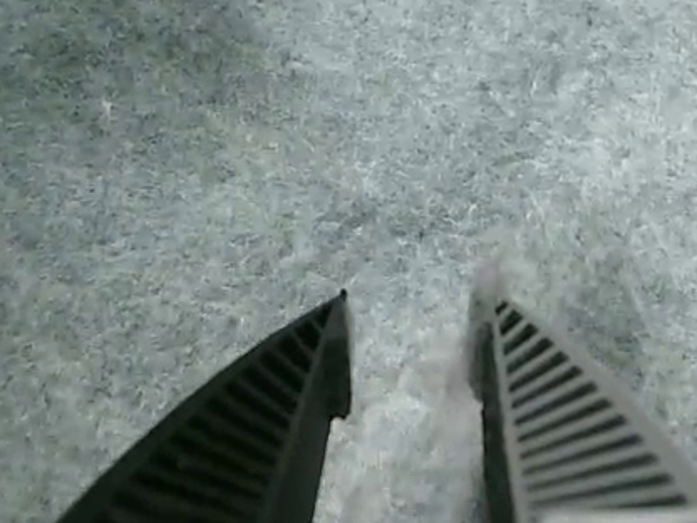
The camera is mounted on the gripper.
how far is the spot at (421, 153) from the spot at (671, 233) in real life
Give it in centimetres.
9.2 centimeters
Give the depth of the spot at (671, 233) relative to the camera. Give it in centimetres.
25.9 centimeters
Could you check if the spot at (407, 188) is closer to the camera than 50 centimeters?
yes
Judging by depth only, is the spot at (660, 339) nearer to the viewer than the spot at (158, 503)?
no
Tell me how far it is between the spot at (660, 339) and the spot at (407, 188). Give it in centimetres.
9.9 centimeters
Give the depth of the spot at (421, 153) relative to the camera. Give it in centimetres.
25.4 centimeters
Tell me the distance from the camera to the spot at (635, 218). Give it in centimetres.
25.8 centimeters
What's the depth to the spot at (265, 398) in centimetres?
10.8 centimeters
